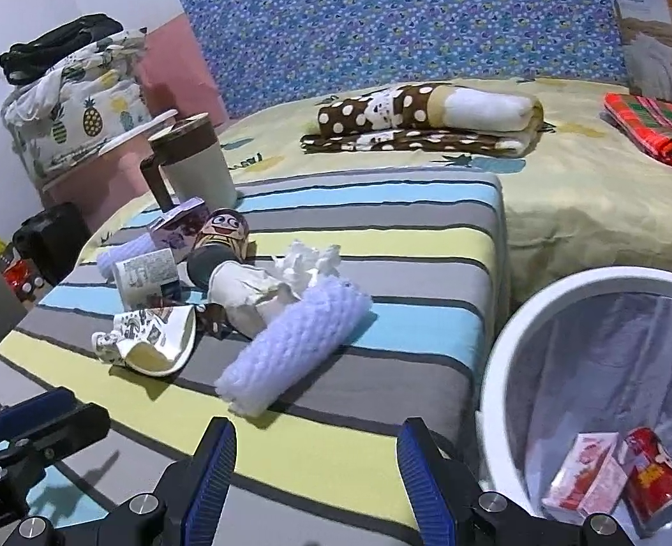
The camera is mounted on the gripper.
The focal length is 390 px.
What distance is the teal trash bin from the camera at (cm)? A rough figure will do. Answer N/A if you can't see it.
N/A
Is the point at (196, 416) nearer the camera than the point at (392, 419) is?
Nope
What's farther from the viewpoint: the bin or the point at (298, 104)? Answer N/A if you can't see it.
The point at (298, 104)
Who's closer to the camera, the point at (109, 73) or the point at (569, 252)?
The point at (569, 252)
